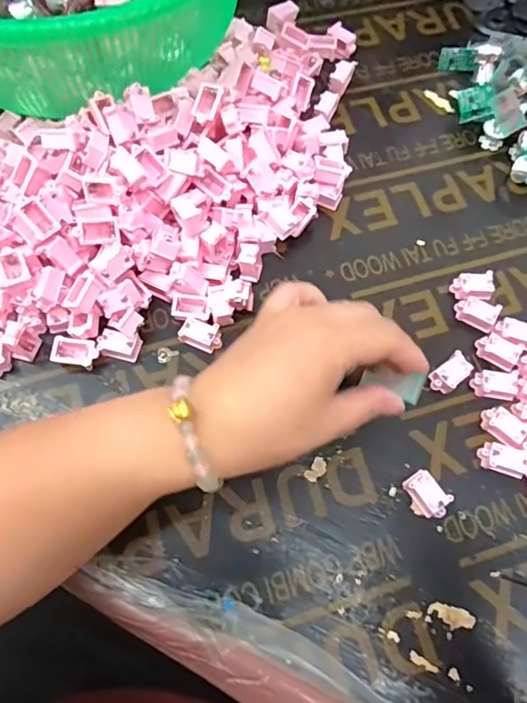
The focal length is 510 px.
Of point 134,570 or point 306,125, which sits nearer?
point 134,570

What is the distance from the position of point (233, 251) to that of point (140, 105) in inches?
4.77

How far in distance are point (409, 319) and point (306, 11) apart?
34.4 centimetres

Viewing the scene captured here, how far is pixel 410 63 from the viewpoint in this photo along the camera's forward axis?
19.11 inches

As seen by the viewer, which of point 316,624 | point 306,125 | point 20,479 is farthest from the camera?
point 306,125

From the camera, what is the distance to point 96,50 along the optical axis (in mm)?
418

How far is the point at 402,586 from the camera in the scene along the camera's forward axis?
318mm

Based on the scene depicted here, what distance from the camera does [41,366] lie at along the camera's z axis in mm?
362

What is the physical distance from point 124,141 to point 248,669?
1.154 feet

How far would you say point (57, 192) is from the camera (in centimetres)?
34.9

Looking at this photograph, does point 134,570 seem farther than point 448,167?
No

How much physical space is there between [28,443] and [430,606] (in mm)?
255

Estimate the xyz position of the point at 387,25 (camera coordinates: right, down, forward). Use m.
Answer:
(0.121, -0.318, 0.501)

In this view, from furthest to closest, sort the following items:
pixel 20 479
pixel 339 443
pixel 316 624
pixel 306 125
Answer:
pixel 306 125 → pixel 339 443 → pixel 316 624 → pixel 20 479

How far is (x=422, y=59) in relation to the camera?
1.600ft

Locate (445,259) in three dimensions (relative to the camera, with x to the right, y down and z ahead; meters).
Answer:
(0.143, -0.073, 0.404)

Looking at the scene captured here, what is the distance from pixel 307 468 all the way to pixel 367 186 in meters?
0.241

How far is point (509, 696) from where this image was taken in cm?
29.7

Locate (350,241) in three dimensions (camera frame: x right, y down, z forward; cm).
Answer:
(6.9, -8.8, 40.9)

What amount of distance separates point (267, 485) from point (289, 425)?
0.092m

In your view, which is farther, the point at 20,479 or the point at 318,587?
the point at 318,587

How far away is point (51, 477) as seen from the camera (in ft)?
0.844

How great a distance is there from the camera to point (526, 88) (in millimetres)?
428
